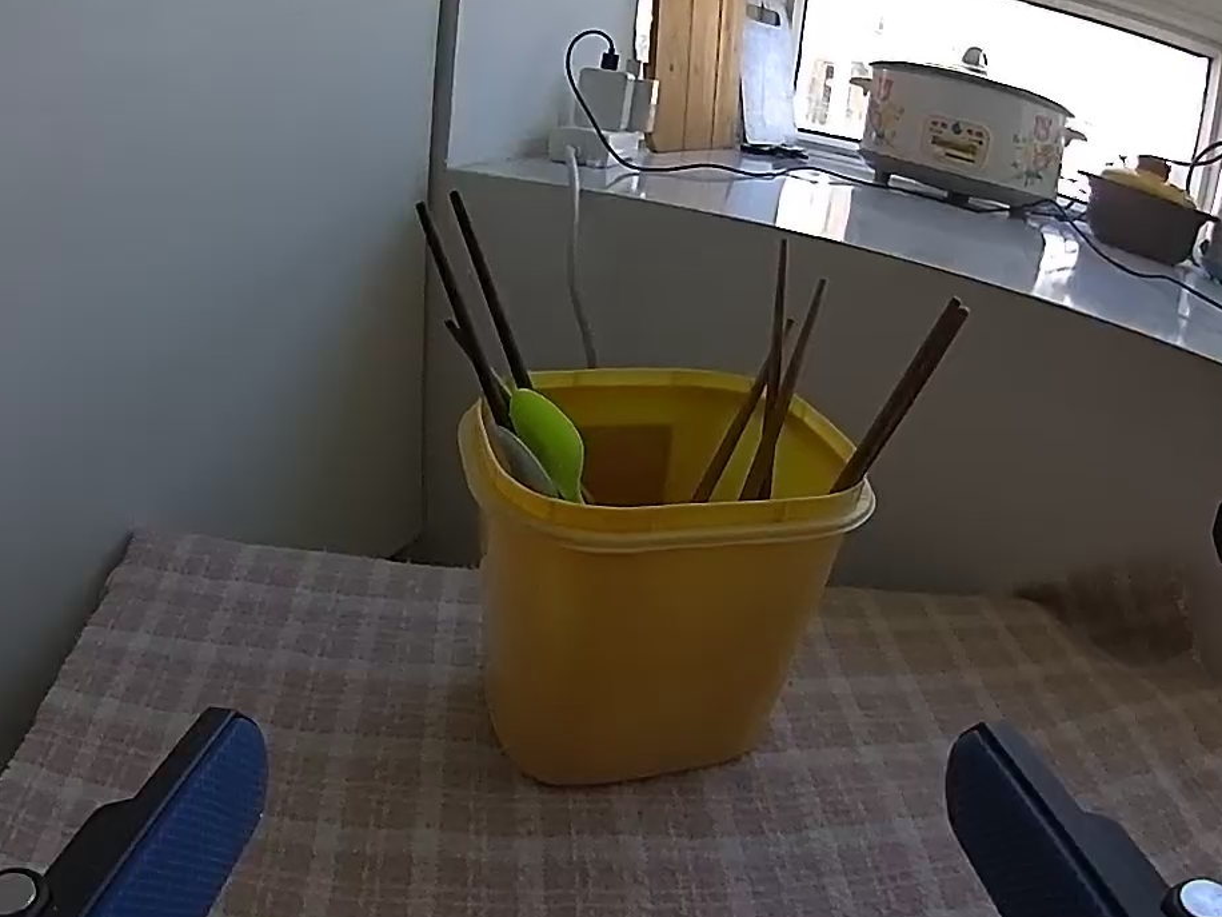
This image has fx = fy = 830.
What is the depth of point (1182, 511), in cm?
41.6
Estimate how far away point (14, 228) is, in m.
0.297
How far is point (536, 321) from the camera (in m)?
0.576
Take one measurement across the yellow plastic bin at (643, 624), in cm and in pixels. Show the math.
Actual size ≈ 17.0 cm
Opposite edges: (655, 370), (700, 767)
Size in the image = sqrt((700 - 655)^2 + (767 - 370)^2) = 400 px
